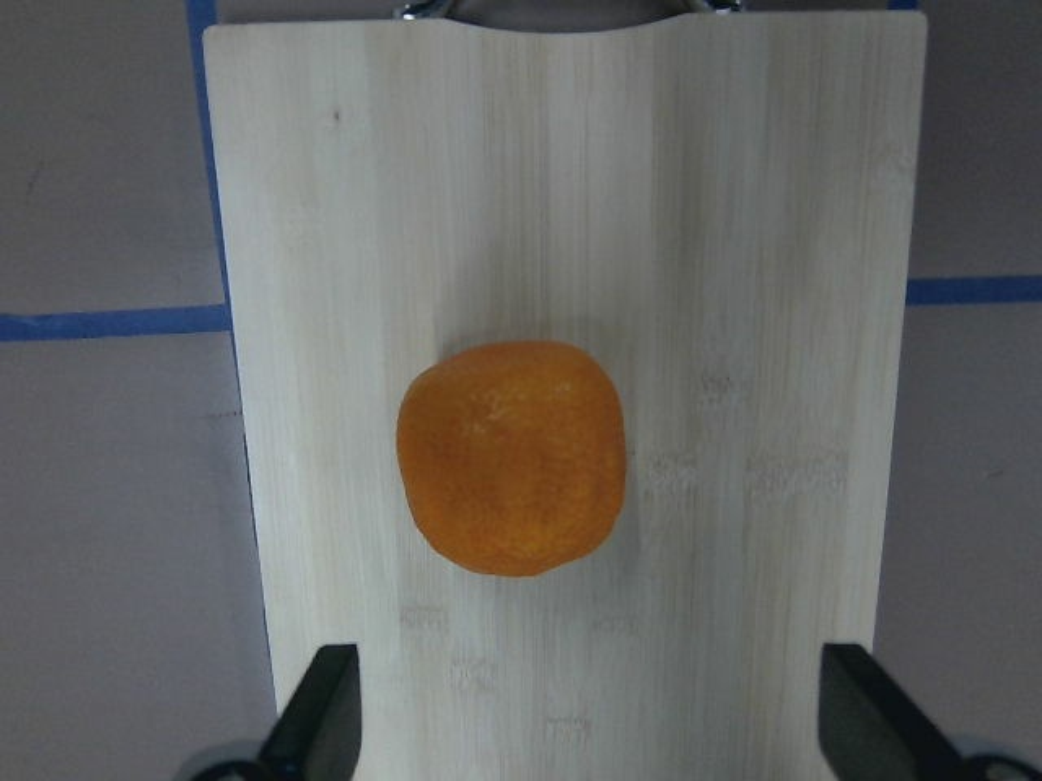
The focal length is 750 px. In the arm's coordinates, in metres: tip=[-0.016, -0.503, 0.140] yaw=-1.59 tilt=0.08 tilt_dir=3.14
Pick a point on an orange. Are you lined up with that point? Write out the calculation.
Orange: at (513, 458)
Going straight down, the gripper lands at: (568, 547)
Error right in the picture ≈ -0.016 m
Error up in the picture ≈ 0.029 m
Picture right, in the arm's axes = (cos(yaw), sin(yaw)) = (cos(-1.59), sin(-1.59)) = (-0.019, -1.000)
Picture up, in the arm's axes = (-sin(yaw), cos(yaw)) = (1.000, -0.019)
Move = error right × picture right + error up × picture up = -0.016 × (-0.019, -1.000) + 0.029 × (1.000, -0.019) = (0.029, 0.015) m
New position = tip + move = (-0.016, -0.503) + (0.029, 0.015) = (0.013, -0.488) m
Distance to move = √(0.029² + 0.015²) = 0.033 m
Lined up (within 0.02 m)? 0.033 ≥ 0.02, so no
